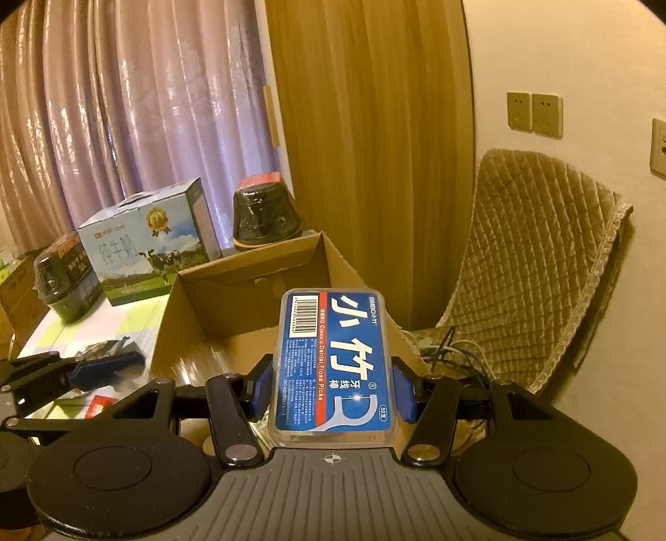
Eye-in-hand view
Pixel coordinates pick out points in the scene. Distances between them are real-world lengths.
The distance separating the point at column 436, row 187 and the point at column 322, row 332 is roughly 76 centimeters.
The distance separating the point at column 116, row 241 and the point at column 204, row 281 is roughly 29 centimeters.
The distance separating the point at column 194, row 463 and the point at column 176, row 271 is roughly 60 centimeters.
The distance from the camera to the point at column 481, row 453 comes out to 5 centimeters.
